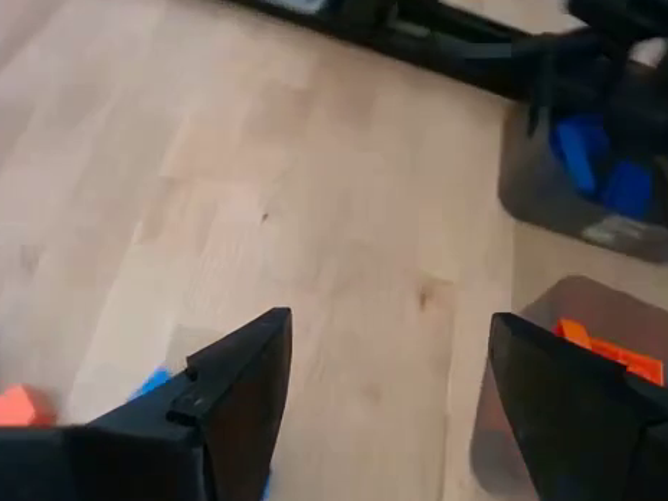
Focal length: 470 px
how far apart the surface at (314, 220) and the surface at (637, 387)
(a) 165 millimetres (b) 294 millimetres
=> (b)
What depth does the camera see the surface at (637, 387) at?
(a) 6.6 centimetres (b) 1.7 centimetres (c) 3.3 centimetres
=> (a)
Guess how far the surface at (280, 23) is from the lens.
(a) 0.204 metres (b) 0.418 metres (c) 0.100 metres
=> (b)
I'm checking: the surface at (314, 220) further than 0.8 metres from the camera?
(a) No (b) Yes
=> (a)
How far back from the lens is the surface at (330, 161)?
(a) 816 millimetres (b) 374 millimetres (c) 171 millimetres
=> (b)
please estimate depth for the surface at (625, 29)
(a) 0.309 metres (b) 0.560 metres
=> (a)
